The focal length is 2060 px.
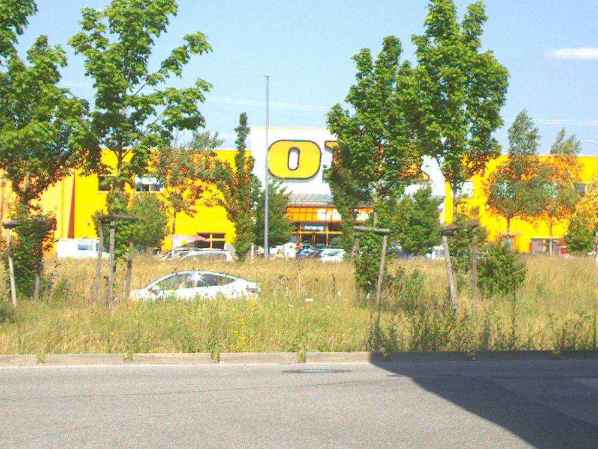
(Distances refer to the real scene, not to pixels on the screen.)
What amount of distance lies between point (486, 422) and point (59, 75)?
14839 millimetres

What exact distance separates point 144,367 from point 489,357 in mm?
4493

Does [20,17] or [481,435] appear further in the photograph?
[20,17]

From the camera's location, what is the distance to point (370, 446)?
50.4 ft

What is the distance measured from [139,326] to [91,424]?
13581 millimetres

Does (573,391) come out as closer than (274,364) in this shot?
Yes

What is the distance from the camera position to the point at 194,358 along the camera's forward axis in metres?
26.3

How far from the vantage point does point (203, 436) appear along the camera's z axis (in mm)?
15869

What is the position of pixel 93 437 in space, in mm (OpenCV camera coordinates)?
(-1587, 1630, 15845)

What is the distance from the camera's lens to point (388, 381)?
22.1 metres

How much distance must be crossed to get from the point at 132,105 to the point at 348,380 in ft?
40.4

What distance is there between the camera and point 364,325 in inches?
1232

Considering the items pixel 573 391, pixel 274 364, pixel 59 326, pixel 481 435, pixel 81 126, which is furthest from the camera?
pixel 81 126

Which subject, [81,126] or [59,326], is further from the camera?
[81,126]

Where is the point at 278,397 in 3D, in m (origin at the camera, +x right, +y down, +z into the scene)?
(-0.21, 1.71, 20.49)

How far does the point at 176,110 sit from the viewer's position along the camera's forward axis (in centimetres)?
3441

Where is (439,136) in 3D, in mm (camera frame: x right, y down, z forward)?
(2250, -1398, 32823)

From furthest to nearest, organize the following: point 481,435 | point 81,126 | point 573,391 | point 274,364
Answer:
point 81,126 > point 274,364 > point 573,391 > point 481,435

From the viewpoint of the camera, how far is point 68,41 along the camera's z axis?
37.4 metres

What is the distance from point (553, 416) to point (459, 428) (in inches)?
55.2

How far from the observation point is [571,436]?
15.8 meters

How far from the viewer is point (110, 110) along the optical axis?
1362 inches

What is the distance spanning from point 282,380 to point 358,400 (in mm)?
2970
